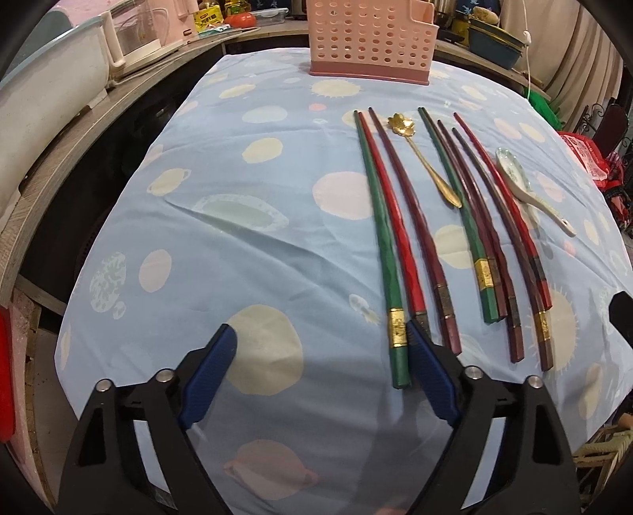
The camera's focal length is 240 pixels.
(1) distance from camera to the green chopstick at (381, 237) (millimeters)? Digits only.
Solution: 140
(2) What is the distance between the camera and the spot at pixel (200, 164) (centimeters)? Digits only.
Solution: 19
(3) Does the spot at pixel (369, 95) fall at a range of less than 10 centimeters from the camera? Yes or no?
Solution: No.
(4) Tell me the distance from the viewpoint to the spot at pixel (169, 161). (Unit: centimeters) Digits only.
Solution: 19
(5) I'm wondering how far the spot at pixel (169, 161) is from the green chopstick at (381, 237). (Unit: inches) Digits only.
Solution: 8
